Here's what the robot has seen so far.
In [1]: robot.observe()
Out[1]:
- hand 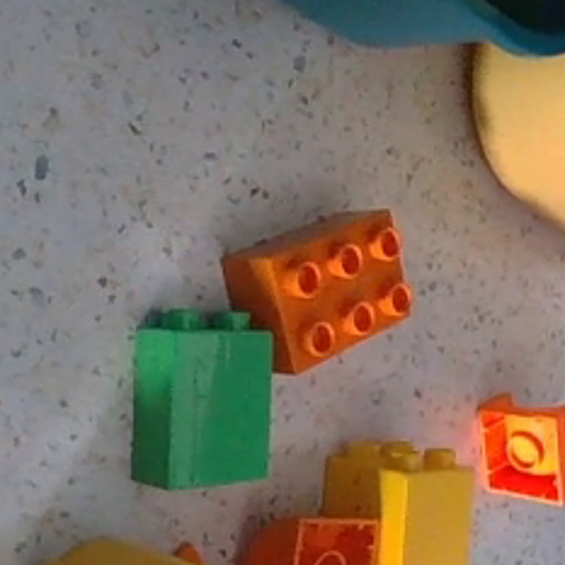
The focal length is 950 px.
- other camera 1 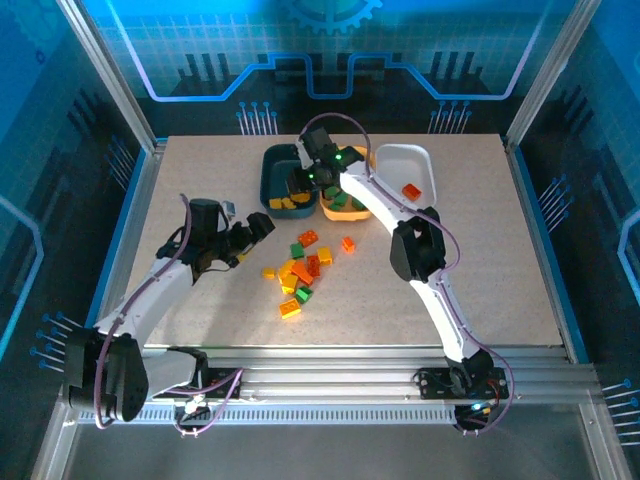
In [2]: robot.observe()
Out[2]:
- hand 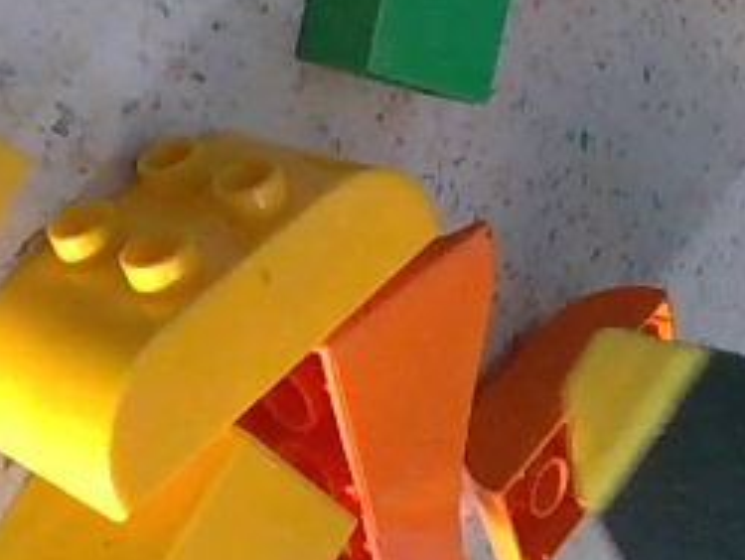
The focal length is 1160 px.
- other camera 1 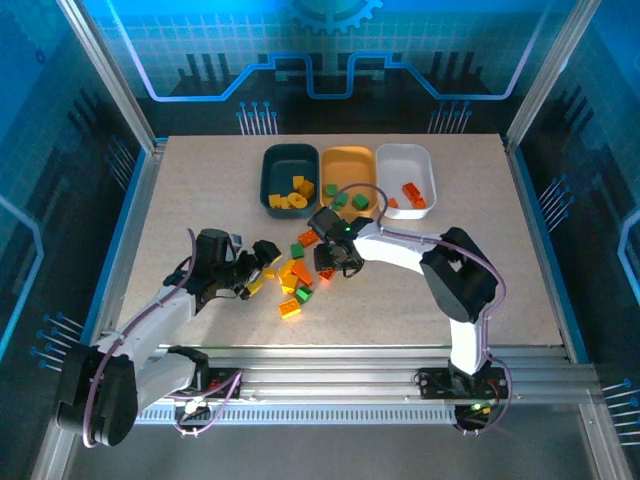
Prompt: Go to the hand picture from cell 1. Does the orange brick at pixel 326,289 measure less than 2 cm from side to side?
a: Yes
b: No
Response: b

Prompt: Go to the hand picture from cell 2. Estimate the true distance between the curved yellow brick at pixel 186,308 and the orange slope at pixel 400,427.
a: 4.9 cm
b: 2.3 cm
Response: a

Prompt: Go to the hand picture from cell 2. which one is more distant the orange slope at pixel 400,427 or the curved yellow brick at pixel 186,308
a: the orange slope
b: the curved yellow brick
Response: a

